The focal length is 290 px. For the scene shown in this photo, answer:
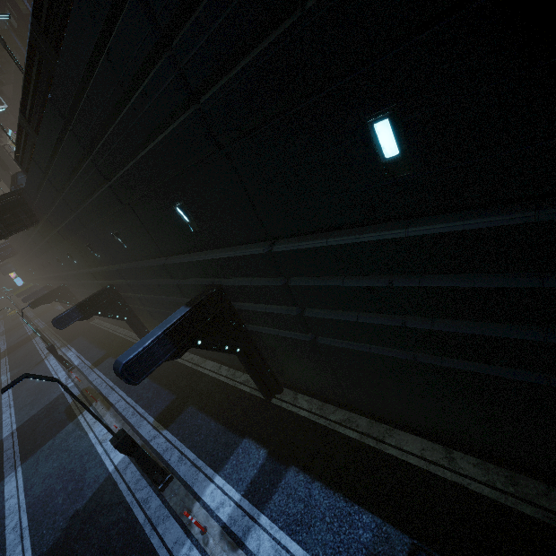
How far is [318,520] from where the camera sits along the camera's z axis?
6.86 meters

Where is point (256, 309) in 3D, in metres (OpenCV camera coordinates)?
(-0.63, 0.96, 8.67)

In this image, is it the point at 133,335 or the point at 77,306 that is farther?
the point at 133,335

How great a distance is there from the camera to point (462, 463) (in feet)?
21.6

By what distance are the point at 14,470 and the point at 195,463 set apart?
1131 centimetres

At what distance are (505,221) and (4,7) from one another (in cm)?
4144

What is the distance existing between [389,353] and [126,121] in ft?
27.1

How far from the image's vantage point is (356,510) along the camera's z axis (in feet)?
22.0

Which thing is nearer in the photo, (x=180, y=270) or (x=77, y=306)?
(x=180, y=270)

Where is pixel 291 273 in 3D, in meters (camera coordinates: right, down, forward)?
(0.33, -0.09, 6.63)

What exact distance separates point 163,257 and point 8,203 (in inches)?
560

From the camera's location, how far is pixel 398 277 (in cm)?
508

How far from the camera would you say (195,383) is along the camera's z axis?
1382 centimetres

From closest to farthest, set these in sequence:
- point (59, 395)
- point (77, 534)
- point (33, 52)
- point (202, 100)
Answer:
point (202, 100) < point (33, 52) < point (77, 534) < point (59, 395)

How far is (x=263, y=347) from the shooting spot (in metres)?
10.4

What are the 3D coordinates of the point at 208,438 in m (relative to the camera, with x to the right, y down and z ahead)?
(-2.53, 5.86, 10.54)

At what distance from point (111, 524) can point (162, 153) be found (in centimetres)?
1139

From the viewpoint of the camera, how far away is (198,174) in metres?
6.93

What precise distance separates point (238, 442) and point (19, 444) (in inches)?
586

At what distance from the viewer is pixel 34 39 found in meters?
8.20

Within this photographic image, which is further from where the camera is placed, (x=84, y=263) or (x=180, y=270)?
(x=84, y=263)

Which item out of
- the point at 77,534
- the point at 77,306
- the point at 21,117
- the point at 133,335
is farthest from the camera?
the point at 133,335

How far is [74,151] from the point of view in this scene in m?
9.88
